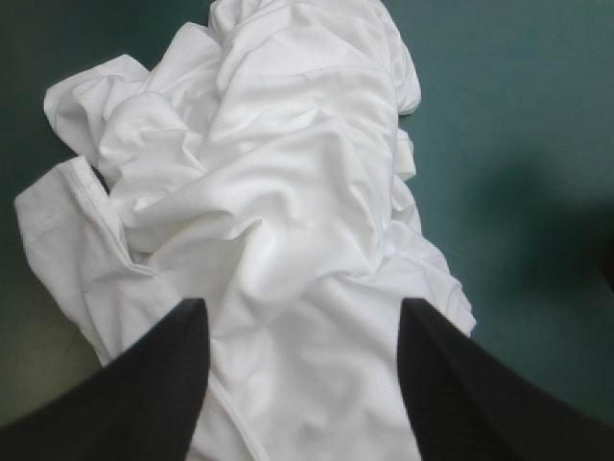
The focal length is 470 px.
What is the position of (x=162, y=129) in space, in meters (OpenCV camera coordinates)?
(-0.071, -0.039, 0.240)

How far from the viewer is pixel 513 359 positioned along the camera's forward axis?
289mm

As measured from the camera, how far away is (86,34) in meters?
0.30

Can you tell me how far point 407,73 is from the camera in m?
0.30

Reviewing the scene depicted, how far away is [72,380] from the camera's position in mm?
264

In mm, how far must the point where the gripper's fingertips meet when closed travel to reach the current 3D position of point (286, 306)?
110

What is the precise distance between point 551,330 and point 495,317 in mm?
36

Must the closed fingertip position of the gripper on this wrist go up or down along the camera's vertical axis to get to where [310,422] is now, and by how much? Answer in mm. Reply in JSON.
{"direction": "down", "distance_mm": 74}

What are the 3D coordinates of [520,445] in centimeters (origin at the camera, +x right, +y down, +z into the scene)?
(2.8, 3.1, 6.1)

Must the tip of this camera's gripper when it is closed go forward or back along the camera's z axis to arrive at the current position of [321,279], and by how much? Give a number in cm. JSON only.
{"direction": "forward", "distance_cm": 11.1}

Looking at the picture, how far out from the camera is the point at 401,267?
0.26 metres

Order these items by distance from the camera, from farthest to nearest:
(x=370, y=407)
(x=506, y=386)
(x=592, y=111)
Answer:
(x=592, y=111)
(x=370, y=407)
(x=506, y=386)

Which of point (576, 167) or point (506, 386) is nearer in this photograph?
point (506, 386)

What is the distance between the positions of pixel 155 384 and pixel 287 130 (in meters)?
0.17

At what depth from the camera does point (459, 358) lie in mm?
87

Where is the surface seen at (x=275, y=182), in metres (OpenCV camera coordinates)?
(-0.013, -0.012, 0.232)

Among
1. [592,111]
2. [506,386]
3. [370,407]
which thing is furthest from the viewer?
[592,111]

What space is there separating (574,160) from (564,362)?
5.05 inches

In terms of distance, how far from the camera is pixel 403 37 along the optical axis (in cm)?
31.7

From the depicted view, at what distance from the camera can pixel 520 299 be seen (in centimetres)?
29.6

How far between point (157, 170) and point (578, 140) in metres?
0.27

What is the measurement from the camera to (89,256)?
23.7 cm

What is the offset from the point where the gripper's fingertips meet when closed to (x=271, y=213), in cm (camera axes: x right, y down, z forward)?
(-1.7, -2.8, 11.3)

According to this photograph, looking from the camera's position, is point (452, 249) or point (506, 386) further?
point (452, 249)

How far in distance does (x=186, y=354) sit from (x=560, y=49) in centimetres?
33.2

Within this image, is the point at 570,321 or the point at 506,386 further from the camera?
the point at 570,321

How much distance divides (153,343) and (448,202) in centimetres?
24.3
